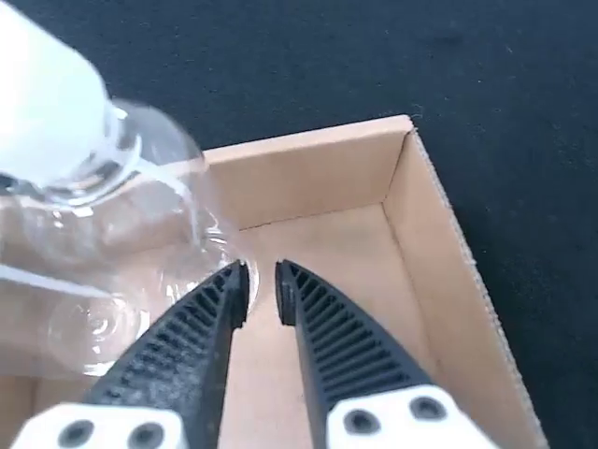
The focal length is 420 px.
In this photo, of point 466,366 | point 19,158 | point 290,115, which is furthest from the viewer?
point 290,115

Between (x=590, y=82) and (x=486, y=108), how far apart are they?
5.2 centimetres

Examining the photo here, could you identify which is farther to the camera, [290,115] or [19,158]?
[290,115]

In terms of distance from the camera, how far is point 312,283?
0.117 m

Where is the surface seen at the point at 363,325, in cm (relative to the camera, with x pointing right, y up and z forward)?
(1.7, -2.6, 10.1)

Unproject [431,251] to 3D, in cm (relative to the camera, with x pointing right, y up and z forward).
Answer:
(4.6, -1.1, 14.3)

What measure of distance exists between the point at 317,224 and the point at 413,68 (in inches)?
3.74

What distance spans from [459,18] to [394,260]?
0.136m

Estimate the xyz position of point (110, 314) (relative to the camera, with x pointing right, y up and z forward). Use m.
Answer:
(-0.072, -0.038, 0.167)

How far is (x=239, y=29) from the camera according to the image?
22.5 centimetres

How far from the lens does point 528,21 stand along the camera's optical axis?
215mm

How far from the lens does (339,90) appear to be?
0.679 ft

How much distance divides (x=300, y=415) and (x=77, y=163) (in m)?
0.121

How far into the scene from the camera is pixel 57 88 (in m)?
0.062

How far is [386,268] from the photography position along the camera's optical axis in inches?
6.72

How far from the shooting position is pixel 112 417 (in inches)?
2.86

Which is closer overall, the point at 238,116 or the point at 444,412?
the point at 444,412

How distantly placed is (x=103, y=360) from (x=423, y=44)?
20.4 centimetres

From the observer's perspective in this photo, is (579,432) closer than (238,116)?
Yes

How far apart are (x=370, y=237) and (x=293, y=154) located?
5.3 cm

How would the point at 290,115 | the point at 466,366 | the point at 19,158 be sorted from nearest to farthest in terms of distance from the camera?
1. the point at 19,158
2. the point at 466,366
3. the point at 290,115

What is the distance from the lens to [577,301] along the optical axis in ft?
0.536

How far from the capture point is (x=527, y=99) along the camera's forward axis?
7.80 inches
